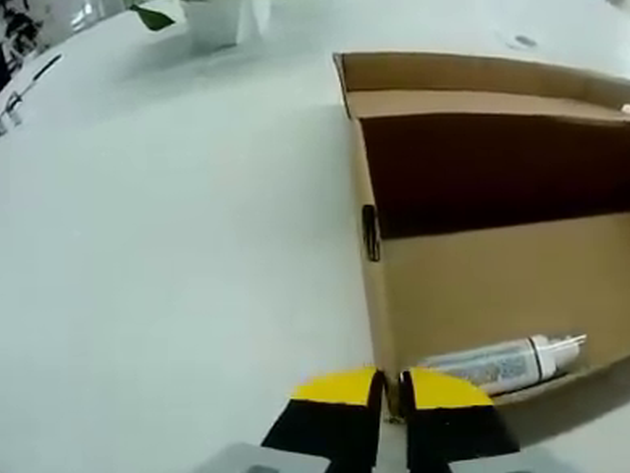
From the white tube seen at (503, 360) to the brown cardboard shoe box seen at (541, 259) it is 0.10 meters.
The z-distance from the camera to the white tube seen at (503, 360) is 0.15 meters.
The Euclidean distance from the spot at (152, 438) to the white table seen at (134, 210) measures 0.20 meters.
